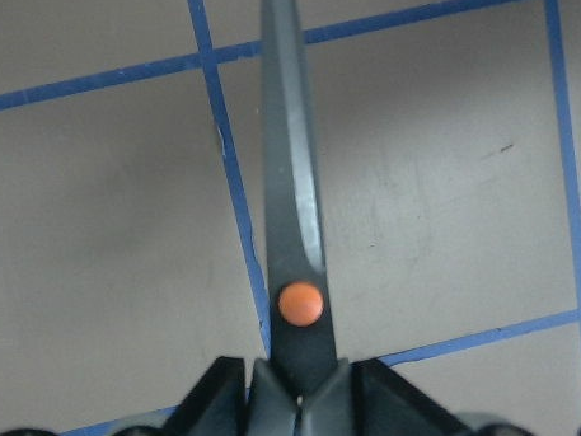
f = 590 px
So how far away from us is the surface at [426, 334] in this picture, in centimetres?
44.7 centimetres.
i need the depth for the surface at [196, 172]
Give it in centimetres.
40.4 centimetres.
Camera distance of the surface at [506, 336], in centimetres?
45.6 centimetres.
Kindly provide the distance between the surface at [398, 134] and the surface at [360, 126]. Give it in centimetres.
2.8 centimetres.
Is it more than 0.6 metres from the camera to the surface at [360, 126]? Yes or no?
No.
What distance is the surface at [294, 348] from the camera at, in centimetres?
13.7 centimetres.
